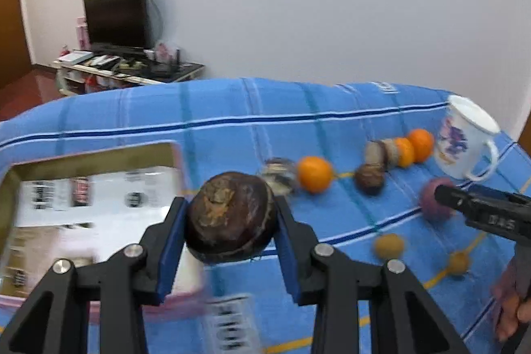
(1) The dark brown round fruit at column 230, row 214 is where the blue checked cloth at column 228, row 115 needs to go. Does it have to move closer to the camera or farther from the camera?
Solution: Closer.
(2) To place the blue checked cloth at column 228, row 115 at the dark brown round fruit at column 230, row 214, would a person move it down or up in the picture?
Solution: Down.
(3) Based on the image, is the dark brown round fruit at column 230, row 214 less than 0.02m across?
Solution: No.
